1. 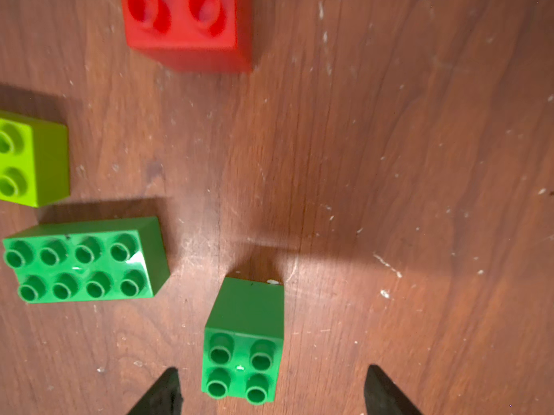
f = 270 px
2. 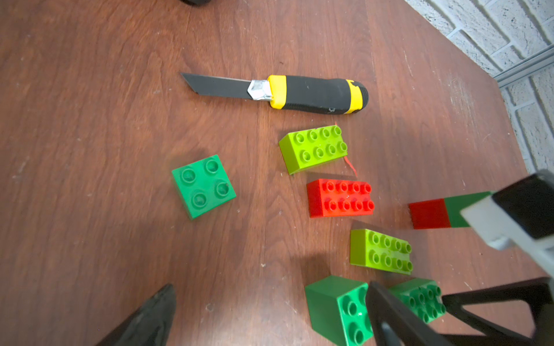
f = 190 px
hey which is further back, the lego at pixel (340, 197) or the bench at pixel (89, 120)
the lego
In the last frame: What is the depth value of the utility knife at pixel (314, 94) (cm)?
19.9 cm
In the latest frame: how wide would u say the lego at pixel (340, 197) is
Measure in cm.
3.1 cm
